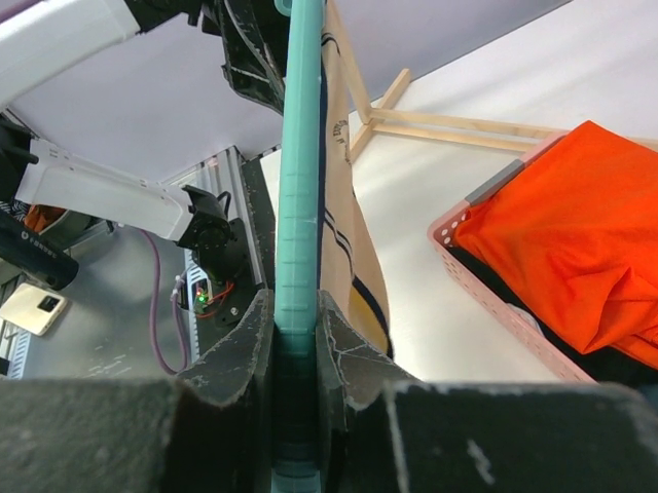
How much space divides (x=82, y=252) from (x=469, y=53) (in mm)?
827

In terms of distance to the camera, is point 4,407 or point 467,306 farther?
point 467,306

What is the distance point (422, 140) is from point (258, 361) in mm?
675

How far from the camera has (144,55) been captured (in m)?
0.719

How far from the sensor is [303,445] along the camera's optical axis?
10.0cm

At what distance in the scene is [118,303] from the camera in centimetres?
74.3

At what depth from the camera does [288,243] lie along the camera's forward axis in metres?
0.113

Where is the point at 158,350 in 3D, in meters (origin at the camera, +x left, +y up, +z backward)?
(0.257, -0.157, -0.653)

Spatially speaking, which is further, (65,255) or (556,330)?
(65,255)

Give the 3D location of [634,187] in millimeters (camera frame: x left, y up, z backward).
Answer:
(-284, 55, -429)

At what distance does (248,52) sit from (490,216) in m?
0.316

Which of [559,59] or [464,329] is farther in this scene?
[559,59]

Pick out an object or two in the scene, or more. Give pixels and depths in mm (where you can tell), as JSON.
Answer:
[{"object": "teal bar", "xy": [299, 205], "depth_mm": 115}, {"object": "beige underwear", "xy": [343, 236]}, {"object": "pink basket", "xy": [469, 258], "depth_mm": 506}]

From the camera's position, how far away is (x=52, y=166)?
1.466 feet

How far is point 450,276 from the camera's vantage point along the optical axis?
1.834 ft

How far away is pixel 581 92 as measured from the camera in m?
0.658

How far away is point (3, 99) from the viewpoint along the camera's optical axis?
1.240 ft

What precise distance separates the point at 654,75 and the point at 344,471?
0.766m
